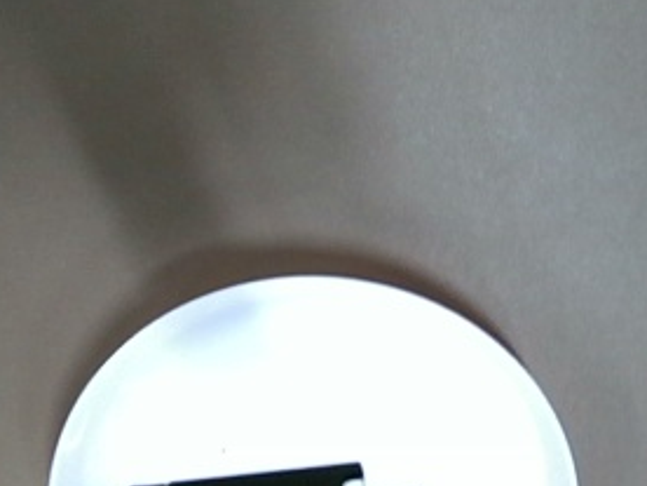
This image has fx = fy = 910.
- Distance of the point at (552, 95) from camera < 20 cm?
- nope
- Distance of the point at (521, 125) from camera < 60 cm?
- yep
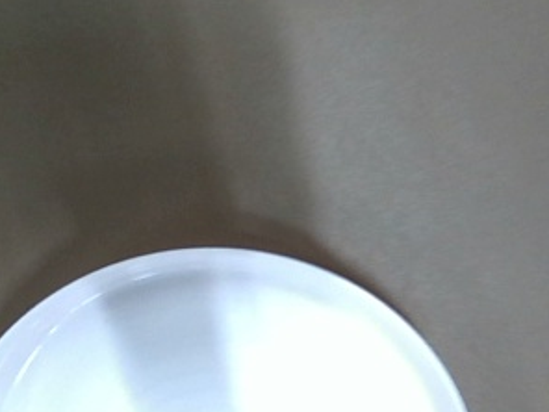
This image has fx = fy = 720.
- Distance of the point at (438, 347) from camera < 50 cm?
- yep
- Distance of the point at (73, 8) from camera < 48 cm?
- yep
